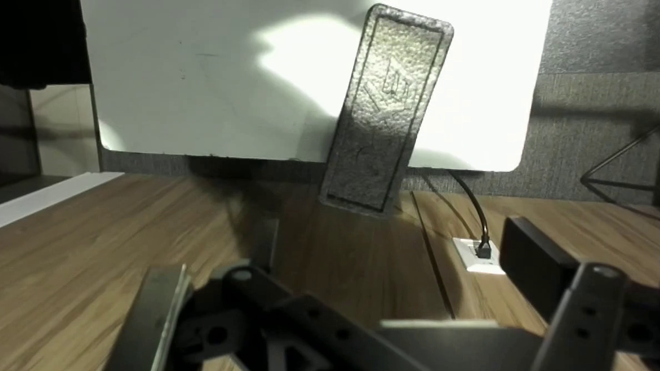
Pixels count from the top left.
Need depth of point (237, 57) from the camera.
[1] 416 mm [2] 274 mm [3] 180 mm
2
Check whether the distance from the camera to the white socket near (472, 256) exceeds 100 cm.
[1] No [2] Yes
1
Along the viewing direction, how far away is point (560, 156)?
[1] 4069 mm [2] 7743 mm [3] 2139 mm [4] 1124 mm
4
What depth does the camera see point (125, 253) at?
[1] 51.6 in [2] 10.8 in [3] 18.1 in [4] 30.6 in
4
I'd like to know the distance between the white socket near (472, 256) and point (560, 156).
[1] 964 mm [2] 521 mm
2
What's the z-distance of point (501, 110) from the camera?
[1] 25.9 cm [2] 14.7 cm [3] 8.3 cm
1
